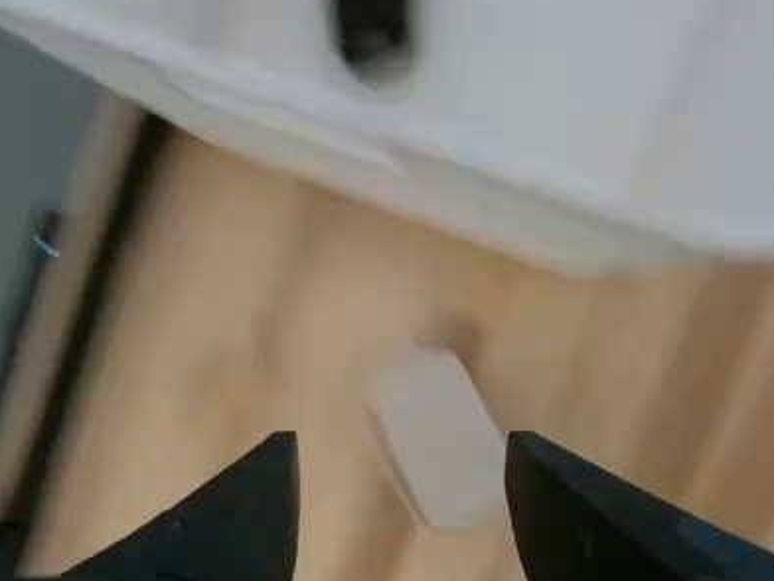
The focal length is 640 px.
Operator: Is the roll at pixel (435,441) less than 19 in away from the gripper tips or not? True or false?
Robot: True.
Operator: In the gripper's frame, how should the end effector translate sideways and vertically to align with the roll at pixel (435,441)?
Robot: Right 1.5 in and down 4.8 in.
